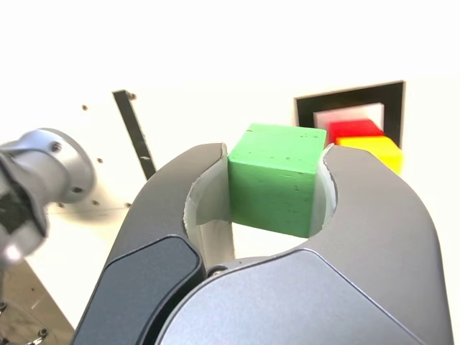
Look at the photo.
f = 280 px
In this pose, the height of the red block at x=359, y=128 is 0.029 metres.
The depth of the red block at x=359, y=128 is 0.260 metres.
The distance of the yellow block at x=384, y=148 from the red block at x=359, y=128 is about 0.048 metres.
